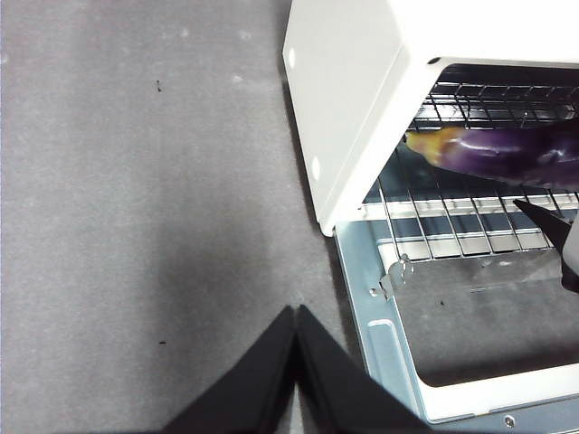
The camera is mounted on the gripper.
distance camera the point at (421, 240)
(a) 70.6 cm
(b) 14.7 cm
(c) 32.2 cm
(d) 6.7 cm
(c) 32.2 cm

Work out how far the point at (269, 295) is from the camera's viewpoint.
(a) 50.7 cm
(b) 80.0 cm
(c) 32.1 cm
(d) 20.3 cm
(c) 32.1 cm

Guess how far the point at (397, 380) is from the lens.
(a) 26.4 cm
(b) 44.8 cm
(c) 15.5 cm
(a) 26.4 cm

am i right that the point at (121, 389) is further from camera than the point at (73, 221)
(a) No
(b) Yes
(a) No

